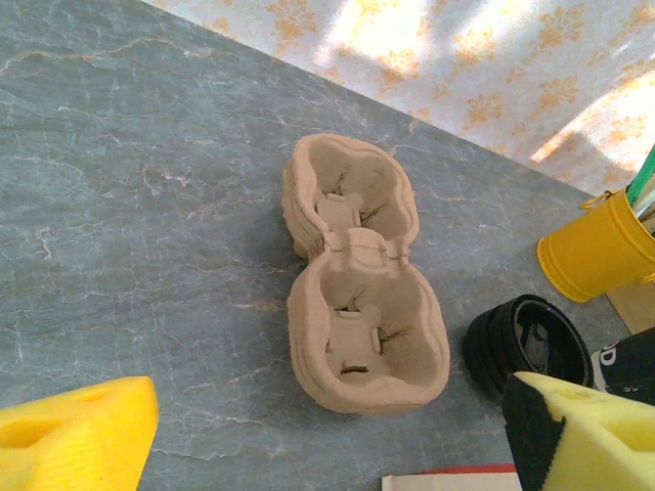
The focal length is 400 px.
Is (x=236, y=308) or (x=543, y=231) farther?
(x=543, y=231)

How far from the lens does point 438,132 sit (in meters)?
0.546

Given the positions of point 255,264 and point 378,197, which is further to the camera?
point 378,197

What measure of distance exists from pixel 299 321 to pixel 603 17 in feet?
1.641

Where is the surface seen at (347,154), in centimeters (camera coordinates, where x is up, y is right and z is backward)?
(7.6, 2.1, -33.4)

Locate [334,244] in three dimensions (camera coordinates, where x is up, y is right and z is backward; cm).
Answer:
(0.1, 0.8, -28.2)

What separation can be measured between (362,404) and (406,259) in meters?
0.114

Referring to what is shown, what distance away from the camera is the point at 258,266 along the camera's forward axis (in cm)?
32.4

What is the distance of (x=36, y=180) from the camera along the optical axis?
0.281 m

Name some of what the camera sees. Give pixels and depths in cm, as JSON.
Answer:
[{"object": "carrier", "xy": [358, 286], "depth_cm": 29.0}]

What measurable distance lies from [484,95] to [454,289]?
296mm

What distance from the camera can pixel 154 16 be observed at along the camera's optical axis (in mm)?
417

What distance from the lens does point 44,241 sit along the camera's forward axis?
0.264m

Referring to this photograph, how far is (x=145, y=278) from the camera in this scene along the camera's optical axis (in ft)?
0.919

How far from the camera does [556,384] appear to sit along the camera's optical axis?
3.24 inches

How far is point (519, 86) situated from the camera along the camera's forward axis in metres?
0.530

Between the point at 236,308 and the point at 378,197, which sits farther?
the point at 378,197

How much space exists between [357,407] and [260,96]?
0.329m
